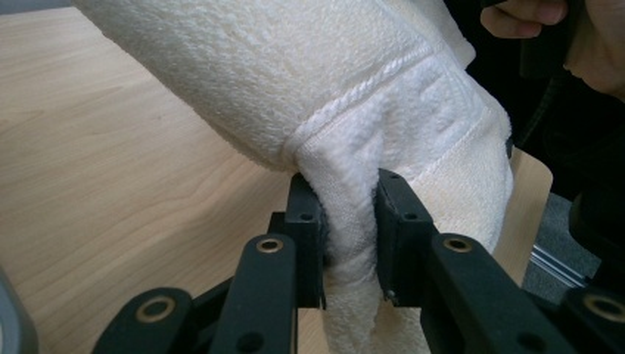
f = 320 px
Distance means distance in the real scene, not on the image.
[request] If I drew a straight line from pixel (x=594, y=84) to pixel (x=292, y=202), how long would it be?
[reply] ~23.2 centimeters
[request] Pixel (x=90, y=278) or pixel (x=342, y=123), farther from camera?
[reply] pixel (x=90, y=278)
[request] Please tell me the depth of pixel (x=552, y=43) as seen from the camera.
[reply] ~19.3 centimeters
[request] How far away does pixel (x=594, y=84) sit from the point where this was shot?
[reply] ~20.4 centimeters
